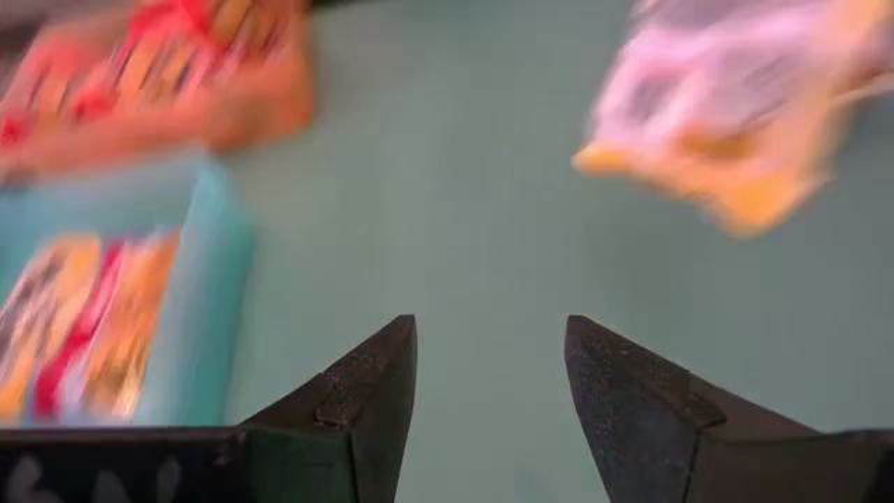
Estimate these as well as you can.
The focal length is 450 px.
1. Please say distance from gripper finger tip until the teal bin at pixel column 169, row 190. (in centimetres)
Roughly 29.2 centimeters.
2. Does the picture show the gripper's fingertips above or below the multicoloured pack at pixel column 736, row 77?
The gripper's fingertips appear below the multicoloured pack at pixel column 736, row 77 in the picture.
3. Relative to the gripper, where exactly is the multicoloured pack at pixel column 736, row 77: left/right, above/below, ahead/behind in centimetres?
7.9 centimeters right, 6.0 centimeters up and 5.5 centimeters forward to get there.
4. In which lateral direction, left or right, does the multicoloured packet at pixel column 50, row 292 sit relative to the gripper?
Should be left.
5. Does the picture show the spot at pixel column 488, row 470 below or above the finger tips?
The spot at pixel column 488, row 470 appears below the finger tips in the picture.
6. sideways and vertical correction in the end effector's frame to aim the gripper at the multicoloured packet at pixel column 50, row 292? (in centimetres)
In the tool frame, pointing the fingers straight at the multicoloured packet at pixel column 50, row 292 calls for a shift of 25.9 centimeters left and 6.1 centimeters down.
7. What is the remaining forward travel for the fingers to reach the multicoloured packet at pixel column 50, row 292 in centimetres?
It's 15.6 centimeters.
